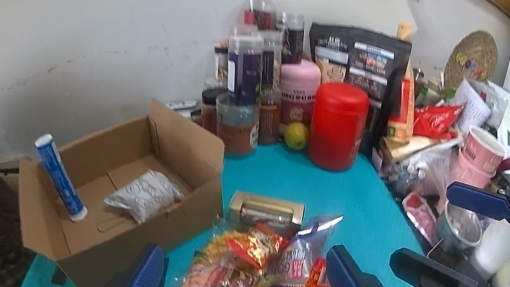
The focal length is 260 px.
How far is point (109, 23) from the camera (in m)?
0.489
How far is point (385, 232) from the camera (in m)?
0.357
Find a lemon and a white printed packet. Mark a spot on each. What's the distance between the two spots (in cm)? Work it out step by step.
Lemon: at (296, 135), depth ≈ 51.0 cm
White printed packet: at (149, 192), depth ≈ 36.7 cm
Difference across the image ≈ 26.6 cm
Depth difference = 51.0 - 36.7 = 14.3 cm
Distance = √(difference across the image² + depth difference²) = √(26.6² + 14.3²) = 30.2 cm
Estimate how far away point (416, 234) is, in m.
0.355
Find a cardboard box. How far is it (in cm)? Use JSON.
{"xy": [98, 246], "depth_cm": 23.8}
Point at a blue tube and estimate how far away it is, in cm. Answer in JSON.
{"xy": [46, 147], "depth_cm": 28.1}
